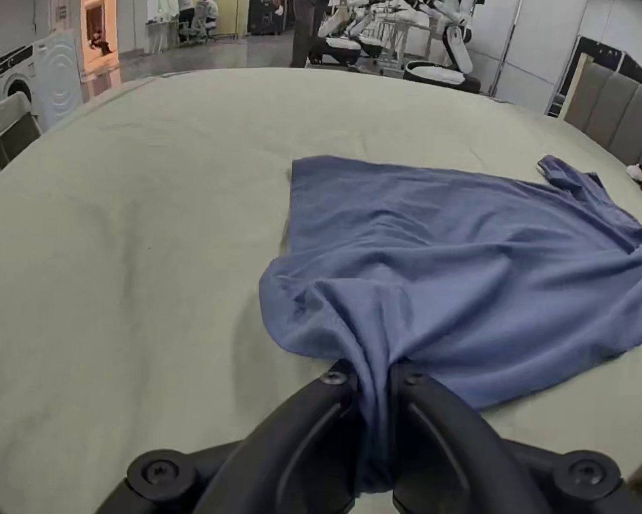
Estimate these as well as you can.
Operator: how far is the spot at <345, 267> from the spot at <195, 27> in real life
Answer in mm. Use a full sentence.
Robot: The distance from the spot at <195, 27> to the spot at <345, 267> is 7066 mm.
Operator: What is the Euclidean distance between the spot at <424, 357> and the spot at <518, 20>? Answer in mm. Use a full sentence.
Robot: The spot at <424, 357> and the spot at <518, 20> are 3791 mm apart.
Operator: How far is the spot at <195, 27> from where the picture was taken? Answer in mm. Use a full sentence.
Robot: The spot at <195, 27> sits 4445 mm from the camera.
